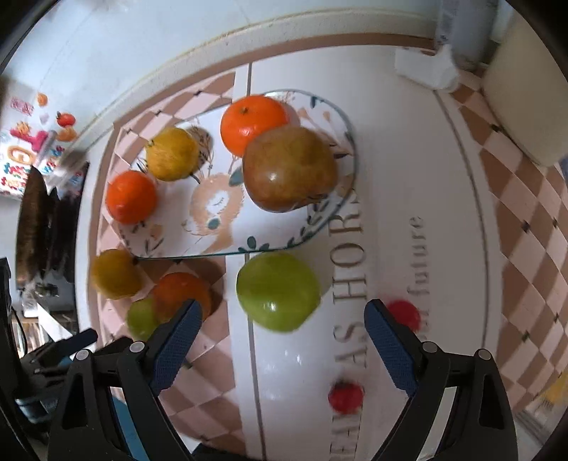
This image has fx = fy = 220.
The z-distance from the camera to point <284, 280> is 13 cm.
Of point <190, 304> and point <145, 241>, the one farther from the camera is point <145, 241>.
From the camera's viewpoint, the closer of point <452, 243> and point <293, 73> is point <452, 243>.
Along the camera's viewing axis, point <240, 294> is 15 cm out.
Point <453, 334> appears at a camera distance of 13 cm.
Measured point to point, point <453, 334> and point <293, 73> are 33 cm apart.
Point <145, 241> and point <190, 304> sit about 16 cm from each other.
